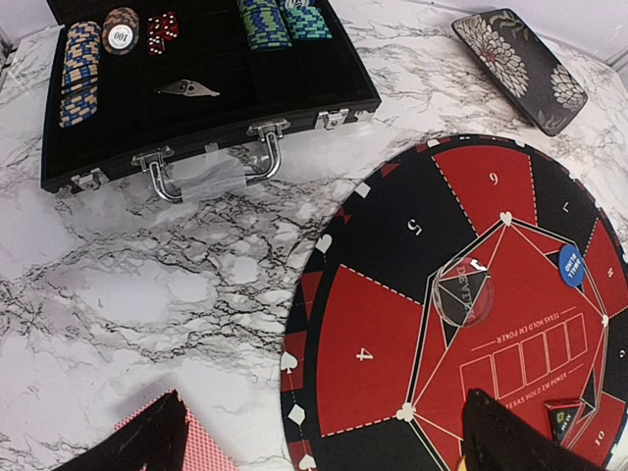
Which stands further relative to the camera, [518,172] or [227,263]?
[518,172]

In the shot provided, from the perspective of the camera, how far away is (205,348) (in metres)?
0.228

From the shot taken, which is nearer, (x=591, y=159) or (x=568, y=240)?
(x=568, y=240)

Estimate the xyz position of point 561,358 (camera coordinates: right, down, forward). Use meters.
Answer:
(0.257, 0.124, 0.274)

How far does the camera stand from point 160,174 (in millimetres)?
232

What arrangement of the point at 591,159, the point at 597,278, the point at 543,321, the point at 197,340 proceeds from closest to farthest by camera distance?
the point at 197,340
the point at 543,321
the point at 597,278
the point at 591,159

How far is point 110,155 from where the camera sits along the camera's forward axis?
0.701 feet

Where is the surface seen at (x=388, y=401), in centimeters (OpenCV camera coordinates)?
(5.4, 12.6, 23.8)

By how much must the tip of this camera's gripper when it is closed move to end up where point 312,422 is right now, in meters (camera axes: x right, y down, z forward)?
(-0.007, 0.083, 0.132)

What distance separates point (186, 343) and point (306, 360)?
91 millimetres

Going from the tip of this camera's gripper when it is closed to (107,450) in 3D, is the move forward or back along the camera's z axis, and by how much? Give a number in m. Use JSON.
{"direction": "back", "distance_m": 0.037}

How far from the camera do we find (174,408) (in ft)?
0.285

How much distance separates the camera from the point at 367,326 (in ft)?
0.820

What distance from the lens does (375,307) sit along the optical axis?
0.254m

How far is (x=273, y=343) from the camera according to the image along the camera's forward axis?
237 millimetres

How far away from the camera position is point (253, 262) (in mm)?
250

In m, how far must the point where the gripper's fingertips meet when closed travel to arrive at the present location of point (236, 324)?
0.157

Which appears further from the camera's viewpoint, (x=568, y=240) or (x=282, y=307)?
(x=568, y=240)

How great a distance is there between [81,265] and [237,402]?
0.550 feet

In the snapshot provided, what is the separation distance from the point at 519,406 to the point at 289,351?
23.0cm

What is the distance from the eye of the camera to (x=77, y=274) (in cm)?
22.1

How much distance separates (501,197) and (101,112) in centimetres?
39.1

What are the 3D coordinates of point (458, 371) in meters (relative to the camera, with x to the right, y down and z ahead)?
(0.119, 0.111, 0.253)

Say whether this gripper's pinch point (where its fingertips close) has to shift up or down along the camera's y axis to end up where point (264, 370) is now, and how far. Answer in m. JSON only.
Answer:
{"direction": "down", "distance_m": 0.042}

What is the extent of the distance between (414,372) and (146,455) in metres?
0.222

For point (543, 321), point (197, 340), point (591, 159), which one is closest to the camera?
point (197, 340)

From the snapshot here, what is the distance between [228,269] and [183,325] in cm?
5.5
